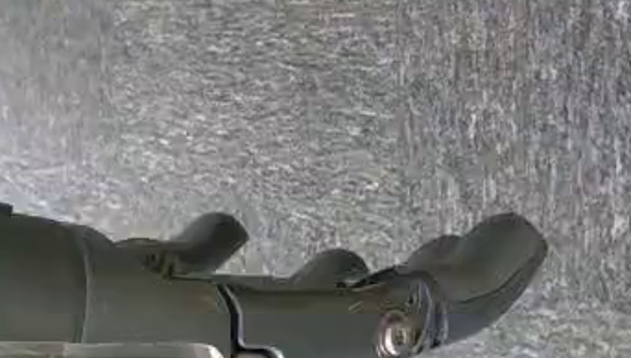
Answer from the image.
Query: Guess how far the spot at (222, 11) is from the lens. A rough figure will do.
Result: 902 mm.
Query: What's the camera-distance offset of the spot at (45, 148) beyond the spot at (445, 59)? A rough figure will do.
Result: 545 mm.
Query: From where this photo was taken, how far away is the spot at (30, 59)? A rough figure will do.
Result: 1222 mm.
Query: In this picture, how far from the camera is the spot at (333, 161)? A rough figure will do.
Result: 838 mm.
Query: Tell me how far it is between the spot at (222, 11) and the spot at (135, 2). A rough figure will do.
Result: 169 mm.
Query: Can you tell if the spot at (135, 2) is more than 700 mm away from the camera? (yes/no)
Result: Yes.
